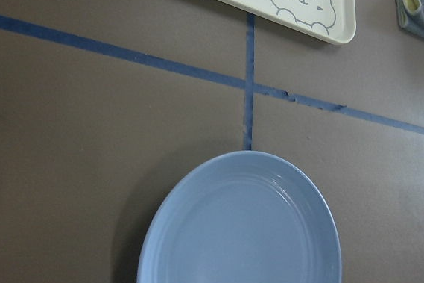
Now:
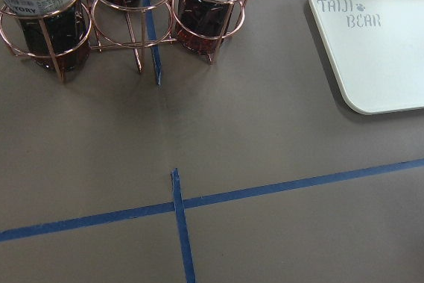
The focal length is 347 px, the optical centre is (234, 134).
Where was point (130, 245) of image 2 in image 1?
out of view
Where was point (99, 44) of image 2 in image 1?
out of view
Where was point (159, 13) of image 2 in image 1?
out of view
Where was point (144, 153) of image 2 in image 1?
out of view
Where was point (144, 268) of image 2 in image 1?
out of view
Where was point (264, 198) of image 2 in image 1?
out of view
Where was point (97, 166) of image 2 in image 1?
out of view
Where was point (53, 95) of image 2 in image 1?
out of view
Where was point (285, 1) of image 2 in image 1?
out of view
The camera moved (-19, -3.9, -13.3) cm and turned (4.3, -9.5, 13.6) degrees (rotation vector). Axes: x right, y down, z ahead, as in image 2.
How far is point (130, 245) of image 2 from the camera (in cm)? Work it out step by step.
Match in image 1: out of view, so can't triangulate
Depth by eye ≈ 34.4 cm
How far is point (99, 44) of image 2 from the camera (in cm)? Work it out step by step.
Match in image 1: out of view, so can't triangulate
Depth by eye ≈ 41.4 cm
